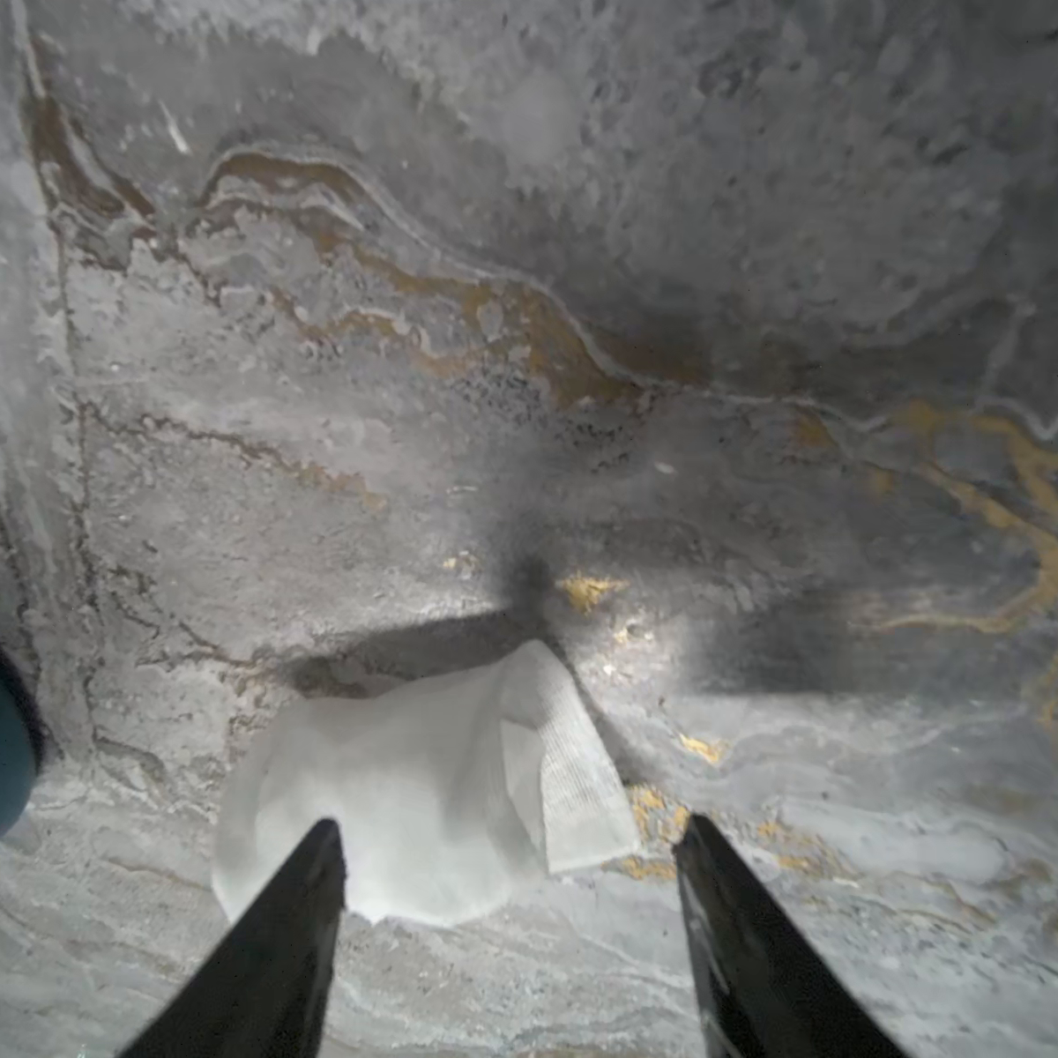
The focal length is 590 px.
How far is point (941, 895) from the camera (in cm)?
11.6
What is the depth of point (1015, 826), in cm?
10.7
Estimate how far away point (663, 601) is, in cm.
11.0
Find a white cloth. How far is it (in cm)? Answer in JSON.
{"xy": [463, 777], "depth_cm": 10.3}
